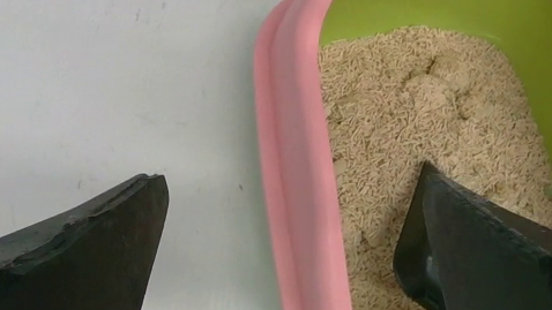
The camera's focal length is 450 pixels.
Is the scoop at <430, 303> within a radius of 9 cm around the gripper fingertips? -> No
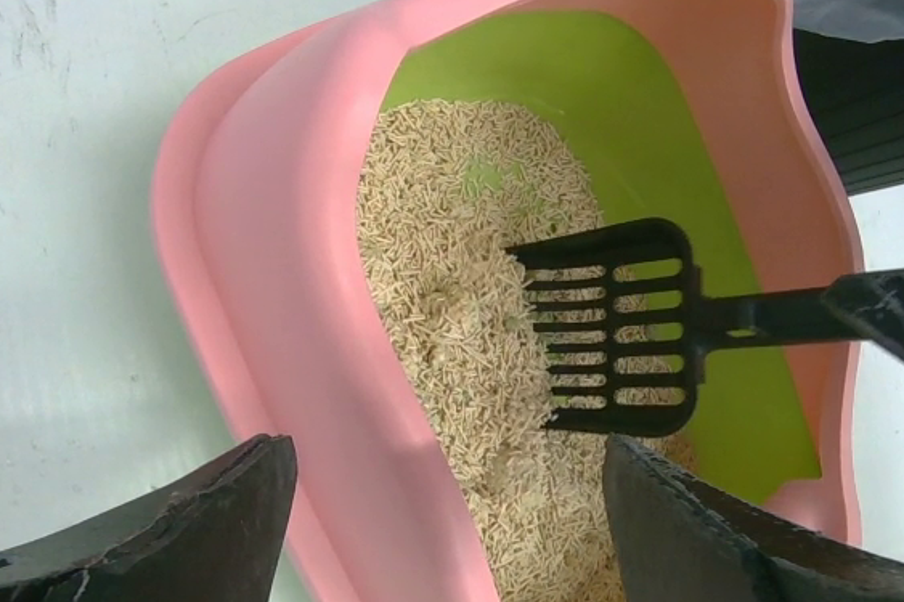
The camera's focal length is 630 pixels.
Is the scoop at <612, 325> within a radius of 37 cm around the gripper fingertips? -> Yes
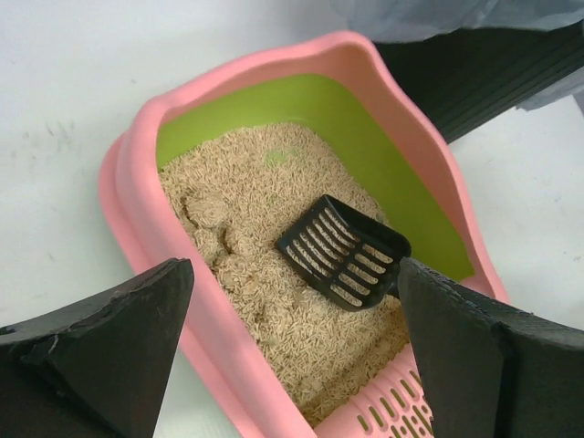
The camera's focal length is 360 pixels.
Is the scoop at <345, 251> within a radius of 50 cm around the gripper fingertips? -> Yes
